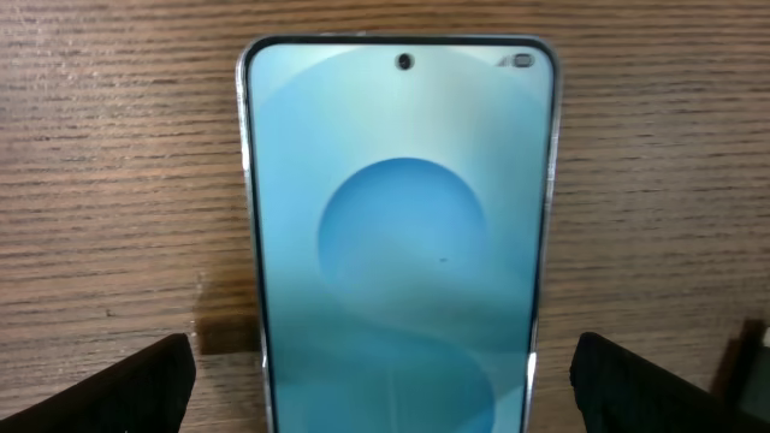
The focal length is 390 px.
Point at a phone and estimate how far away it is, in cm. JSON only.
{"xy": [400, 128], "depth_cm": 8.7}
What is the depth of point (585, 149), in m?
0.102
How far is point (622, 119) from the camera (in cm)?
10.1
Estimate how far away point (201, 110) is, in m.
0.090
